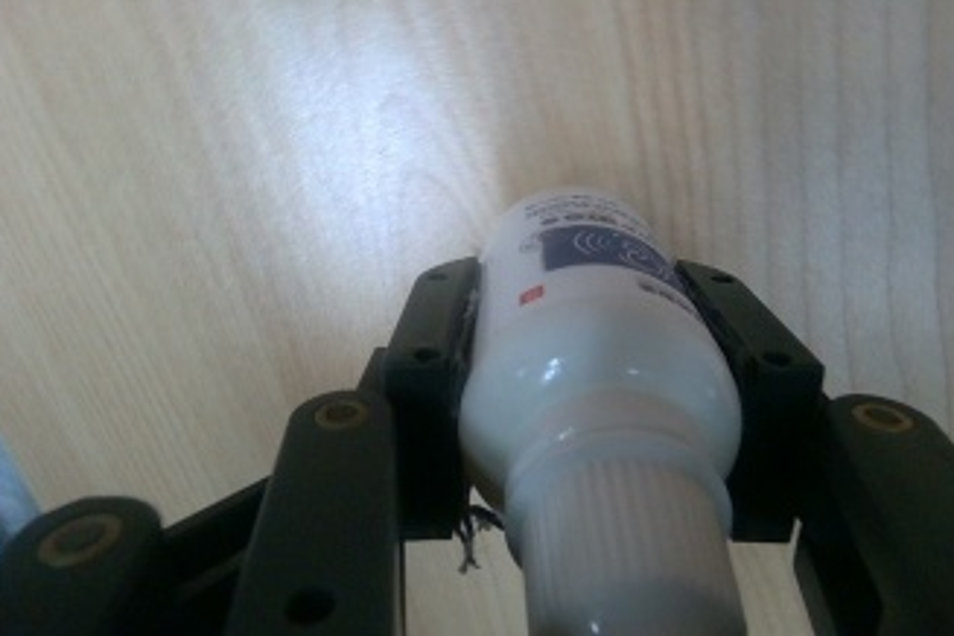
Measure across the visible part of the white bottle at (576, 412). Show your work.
Real span ≈ 3.2 cm
Edges: (461, 414), (739, 410)
Span in the image = √((739 - 461)² + (414 - 410)²) = 278 px
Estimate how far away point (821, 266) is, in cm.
13.1
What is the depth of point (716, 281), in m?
0.10
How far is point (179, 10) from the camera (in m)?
0.12
